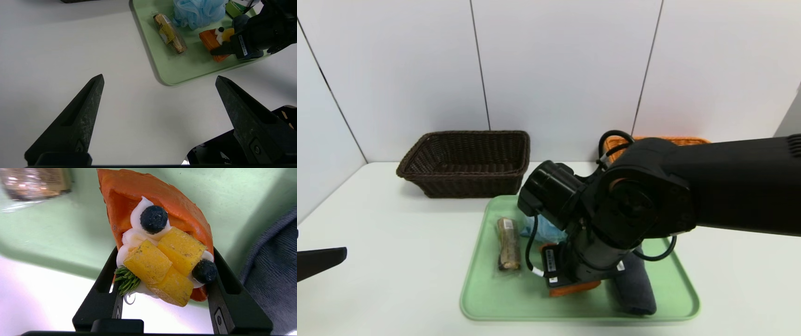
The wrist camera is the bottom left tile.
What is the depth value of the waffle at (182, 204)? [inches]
about 3.5 in
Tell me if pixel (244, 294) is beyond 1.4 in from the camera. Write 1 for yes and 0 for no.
1
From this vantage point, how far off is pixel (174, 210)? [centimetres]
about 8.3 cm
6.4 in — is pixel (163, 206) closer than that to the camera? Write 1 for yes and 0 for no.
1
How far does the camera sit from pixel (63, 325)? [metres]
about 0.207 m
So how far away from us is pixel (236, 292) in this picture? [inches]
about 3.2 in
